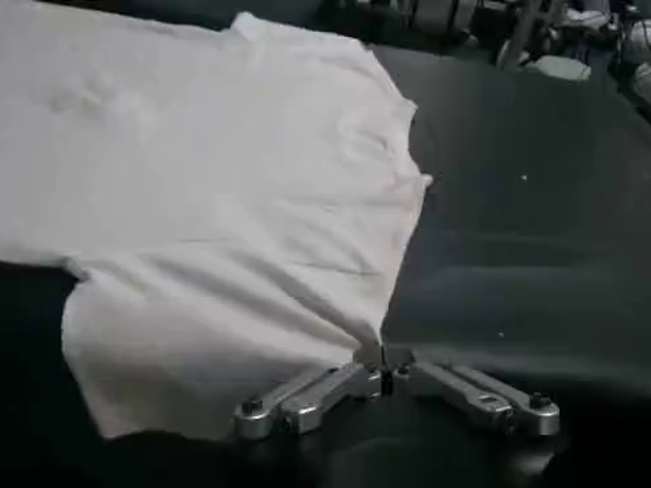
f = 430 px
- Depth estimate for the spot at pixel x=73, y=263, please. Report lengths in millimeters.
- about 287 millimeters
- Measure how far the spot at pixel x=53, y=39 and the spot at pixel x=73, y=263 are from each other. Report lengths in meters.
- about 0.413 meters
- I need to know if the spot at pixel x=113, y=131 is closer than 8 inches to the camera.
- no
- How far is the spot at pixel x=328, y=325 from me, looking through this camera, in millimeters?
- about 263 millimeters
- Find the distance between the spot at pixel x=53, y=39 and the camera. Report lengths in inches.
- about 21.9 inches
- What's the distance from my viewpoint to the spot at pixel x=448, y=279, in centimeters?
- about 31.6 centimeters
